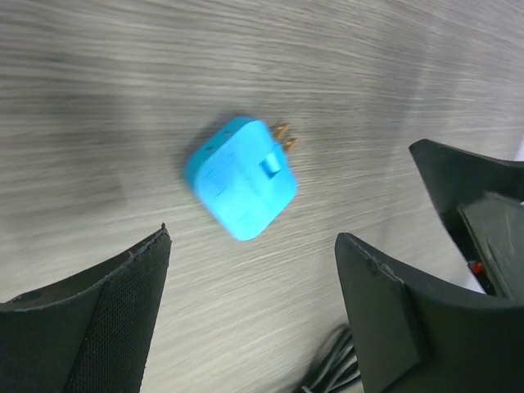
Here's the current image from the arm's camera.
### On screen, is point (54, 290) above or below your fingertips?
Below.

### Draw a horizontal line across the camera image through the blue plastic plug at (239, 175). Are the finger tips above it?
No.

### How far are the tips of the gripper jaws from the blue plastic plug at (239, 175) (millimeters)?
45 millimeters.

